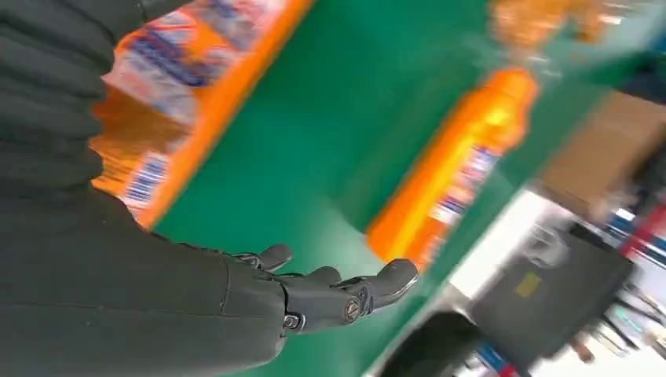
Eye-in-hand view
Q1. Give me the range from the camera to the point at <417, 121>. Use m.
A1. 0.378 m

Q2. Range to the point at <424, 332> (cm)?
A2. 81.8 cm

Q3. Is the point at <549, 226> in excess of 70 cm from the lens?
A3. Yes

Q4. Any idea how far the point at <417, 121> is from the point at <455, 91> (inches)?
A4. 2.4 in

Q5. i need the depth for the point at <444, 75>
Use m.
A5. 0.362 m

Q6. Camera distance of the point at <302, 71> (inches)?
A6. 10.2 in

